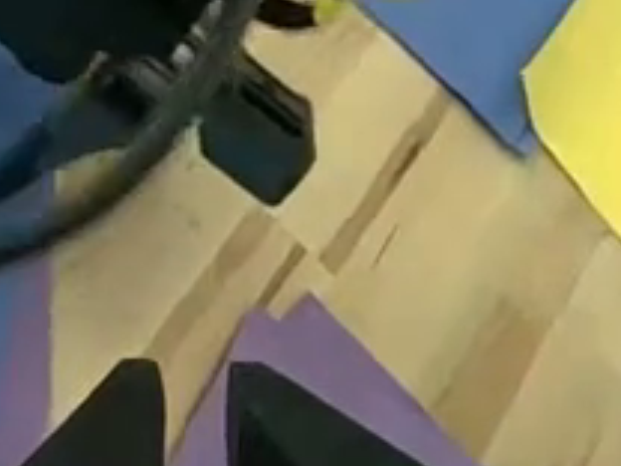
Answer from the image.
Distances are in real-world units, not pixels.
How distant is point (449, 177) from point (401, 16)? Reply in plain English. The distance from point (401, 16) to point (449, 177) is 0.071 m.
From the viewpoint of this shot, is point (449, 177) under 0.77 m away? Yes
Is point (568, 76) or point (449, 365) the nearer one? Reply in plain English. Of the two, point (568, 76) and point (449, 365), the one nearest the camera is point (449, 365).
